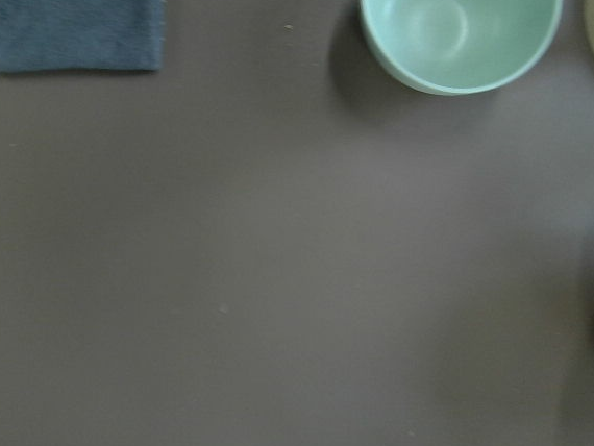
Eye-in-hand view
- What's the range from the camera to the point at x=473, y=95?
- 374 mm
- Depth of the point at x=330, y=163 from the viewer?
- 365 mm
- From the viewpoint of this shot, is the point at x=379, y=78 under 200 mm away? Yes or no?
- no
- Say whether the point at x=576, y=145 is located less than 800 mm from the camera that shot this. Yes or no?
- yes
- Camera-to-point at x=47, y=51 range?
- 339 mm
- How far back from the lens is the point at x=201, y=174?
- 358 mm
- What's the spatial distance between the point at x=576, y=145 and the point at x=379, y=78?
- 163 mm
